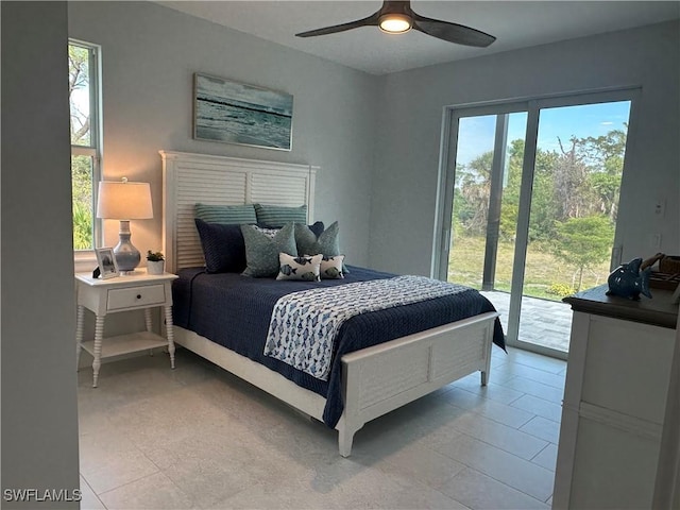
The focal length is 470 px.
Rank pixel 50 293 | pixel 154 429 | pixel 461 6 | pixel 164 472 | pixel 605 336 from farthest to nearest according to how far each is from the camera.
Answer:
pixel 461 6 → pixel 154 429 → pixel 164 472 → pixel 605 336 → pixel 50 293

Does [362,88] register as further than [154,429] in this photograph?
Yes

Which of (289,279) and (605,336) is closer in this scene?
(605,336)

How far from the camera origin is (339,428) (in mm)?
2357

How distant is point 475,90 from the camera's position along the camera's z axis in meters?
4.41

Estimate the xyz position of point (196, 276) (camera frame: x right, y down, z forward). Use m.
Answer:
(-1.03, 0.16, 3.37)

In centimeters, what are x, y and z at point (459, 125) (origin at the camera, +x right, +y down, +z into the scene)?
(118, -128, 467)

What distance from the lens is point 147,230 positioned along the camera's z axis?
3.60 meters

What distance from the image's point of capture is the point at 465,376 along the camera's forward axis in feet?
10.8

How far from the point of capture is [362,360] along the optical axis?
2.38m

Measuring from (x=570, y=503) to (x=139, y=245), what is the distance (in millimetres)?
3159

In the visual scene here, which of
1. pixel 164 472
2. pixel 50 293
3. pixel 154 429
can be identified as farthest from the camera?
pixel 154 429

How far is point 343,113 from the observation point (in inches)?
193

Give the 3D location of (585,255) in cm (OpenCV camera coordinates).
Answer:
(204, 0, 391)

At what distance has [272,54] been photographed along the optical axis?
4184 millimetres

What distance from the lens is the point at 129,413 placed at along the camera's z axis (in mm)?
2699

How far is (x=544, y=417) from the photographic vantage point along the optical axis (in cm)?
289

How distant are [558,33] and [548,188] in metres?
1.23

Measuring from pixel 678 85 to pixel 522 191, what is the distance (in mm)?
1331

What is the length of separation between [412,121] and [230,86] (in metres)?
1.94

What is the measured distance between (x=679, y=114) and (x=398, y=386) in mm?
2789

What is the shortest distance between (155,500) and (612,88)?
4078 millimetres

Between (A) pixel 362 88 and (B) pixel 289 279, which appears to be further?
(A) pixel 362 88
